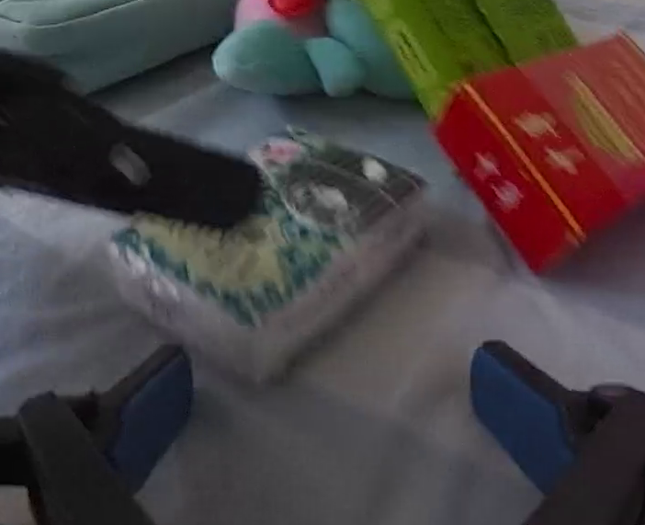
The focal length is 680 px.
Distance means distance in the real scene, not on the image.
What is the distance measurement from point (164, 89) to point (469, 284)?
182 mm

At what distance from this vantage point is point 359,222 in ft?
0.559

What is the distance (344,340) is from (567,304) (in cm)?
6.2

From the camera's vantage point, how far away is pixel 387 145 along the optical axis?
9.60 inches

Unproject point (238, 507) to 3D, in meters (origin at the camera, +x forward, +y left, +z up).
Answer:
(0.139, 0.018, -0.052)

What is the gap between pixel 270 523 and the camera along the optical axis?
0.446 ft

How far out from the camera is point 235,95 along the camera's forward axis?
290mm

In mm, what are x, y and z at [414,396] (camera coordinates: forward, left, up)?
(161, -22, -32)

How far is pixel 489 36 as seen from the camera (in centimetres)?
20.3

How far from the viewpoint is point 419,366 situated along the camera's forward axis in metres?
0.168

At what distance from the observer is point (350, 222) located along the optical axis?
17.0 centimetres

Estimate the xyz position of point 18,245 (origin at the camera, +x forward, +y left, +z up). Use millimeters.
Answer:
(209, 99, 4)

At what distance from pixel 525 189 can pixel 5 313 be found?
5.87 inches

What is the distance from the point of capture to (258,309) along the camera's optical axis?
15.3cm

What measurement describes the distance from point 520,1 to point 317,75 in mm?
80

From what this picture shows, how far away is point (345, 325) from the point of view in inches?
6.96

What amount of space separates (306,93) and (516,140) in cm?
12.9

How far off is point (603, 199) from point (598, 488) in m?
0.119
